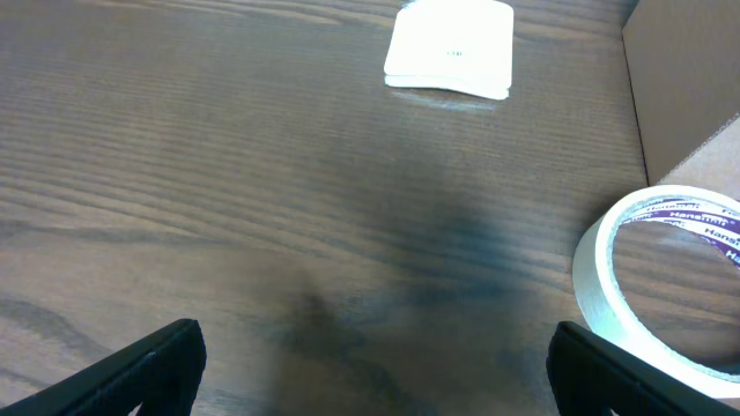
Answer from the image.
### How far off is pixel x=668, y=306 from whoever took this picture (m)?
0.173

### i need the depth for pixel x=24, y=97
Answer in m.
0.251

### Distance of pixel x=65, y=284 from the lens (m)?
0.188

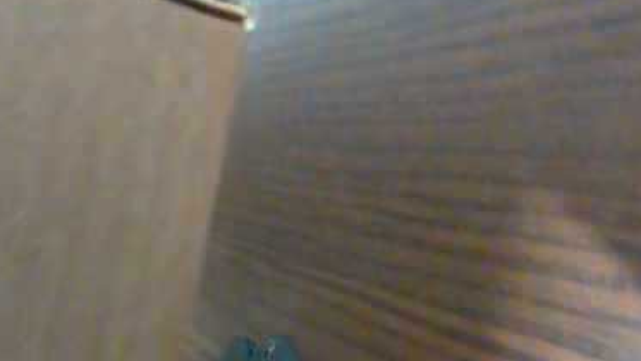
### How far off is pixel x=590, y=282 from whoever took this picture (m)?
0.121

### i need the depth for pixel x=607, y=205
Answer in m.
0.120

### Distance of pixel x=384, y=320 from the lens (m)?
0.160

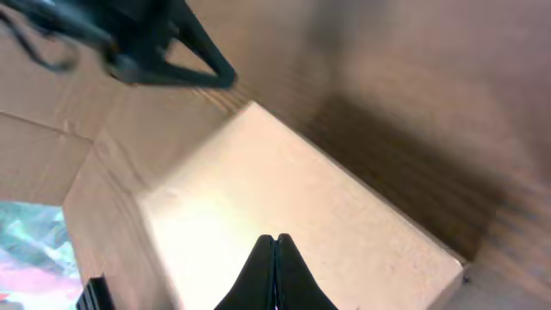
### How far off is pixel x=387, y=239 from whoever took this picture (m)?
0.170

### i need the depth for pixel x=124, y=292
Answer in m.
0.467

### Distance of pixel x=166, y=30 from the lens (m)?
0.201

